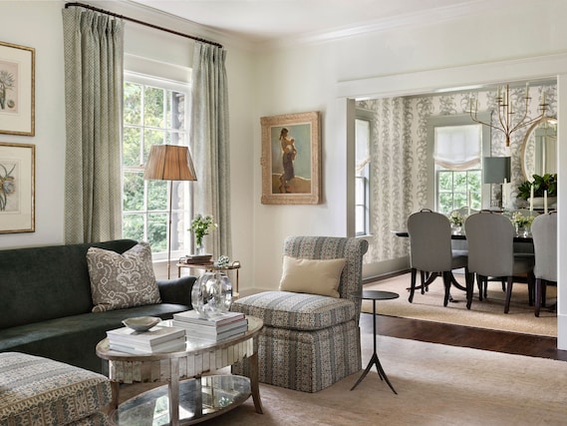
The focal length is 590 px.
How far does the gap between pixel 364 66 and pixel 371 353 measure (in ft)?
9.19

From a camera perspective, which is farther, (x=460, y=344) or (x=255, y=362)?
(x=460, y=344)

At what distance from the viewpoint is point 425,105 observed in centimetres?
915

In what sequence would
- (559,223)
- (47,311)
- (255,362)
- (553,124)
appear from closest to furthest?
(255,362) < (47,311) < (559,223) < (553,124)

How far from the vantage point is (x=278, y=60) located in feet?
20.9

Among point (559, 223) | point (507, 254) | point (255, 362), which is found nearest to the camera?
point (255, 362)

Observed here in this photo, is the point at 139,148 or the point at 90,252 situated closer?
the point at 90,252

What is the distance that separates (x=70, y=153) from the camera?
4513mm

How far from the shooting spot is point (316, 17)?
17.9ft

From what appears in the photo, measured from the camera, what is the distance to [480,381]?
12.4 feet

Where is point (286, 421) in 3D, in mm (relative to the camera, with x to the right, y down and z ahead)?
(16, 1099, 3112)

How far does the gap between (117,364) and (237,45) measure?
4344 millimetres

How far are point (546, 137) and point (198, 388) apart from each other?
22.1 ft

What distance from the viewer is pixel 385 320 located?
5.58 m

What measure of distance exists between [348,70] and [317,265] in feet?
8.31

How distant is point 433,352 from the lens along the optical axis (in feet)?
14.6

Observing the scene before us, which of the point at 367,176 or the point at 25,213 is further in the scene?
the point at 367,176

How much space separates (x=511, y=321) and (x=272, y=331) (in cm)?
283

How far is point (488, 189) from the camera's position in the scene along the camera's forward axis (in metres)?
8.66

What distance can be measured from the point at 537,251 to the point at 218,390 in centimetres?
374

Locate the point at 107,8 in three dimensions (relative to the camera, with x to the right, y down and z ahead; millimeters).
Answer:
(-1468, -1701, 4876)

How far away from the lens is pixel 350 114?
591 centimetres

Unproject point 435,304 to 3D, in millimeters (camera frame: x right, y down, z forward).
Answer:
(1643, 989, 6392)
